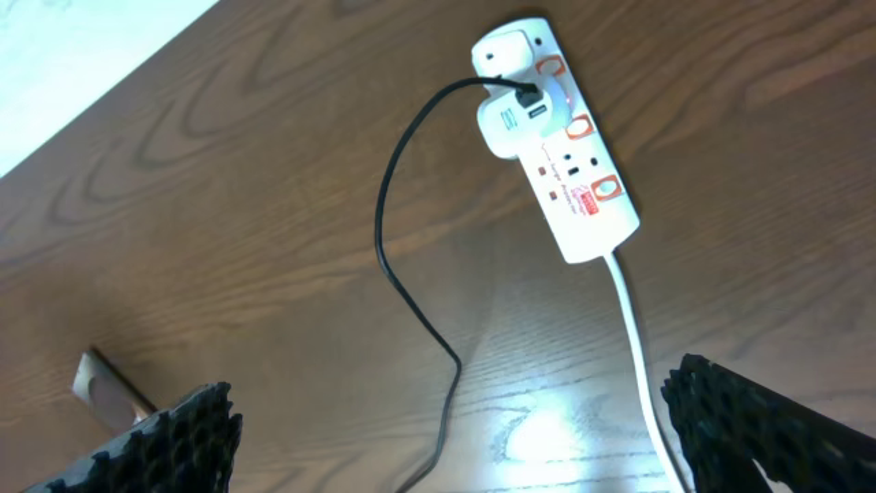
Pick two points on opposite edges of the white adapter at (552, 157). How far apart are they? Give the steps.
Actual span ~ 20.5 cm
Endpoints: (493, 32), (600, 257)
Apparent span = sqrt((600 - 493)**2 + (257 - 32)**2) = 249 px
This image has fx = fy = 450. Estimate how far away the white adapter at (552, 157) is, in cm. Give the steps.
Depth = focal length * actual span / apparent span = 450 * 20.5 / 249 = 37.0 cm
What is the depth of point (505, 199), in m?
0.406
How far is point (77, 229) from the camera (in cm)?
61.1
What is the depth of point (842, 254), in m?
0.324
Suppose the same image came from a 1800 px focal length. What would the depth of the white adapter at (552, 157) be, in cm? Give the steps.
Depth = focal length * actual span / apparent span = 1800 * 20.5 / 249 = 148.2 cm
